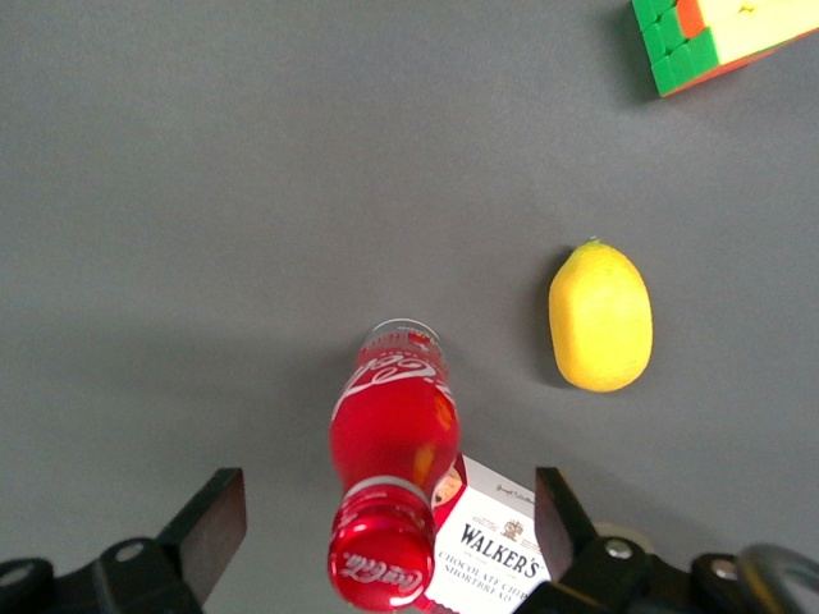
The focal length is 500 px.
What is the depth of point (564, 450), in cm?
31.5
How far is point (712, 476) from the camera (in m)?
0.32
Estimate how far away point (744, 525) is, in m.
0.33
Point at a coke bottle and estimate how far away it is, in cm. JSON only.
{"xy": [389, 485], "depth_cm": 13.8}
